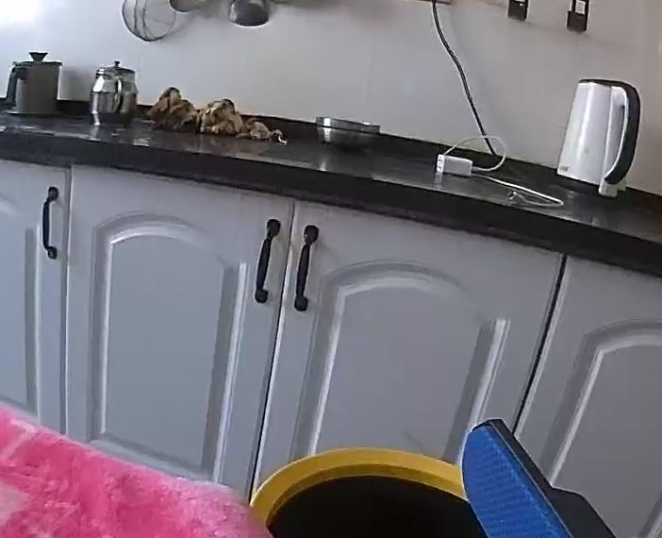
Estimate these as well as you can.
Q1. Point (124, 12) and point (275, 381): distance, in m?
A1. Around 1.08m

Q2. Answer this for the image: point (454, 7) closer to the camera than point (41, 411)?
A2. No

Q3. Determine whether point (387, 72) is positioned at a distance of less than 2.9m from the camera.
A3. Yes

Q4. Which lies at the greater depth: point (124, 12) or point (275, 381)?
A4. Point (124, 12)

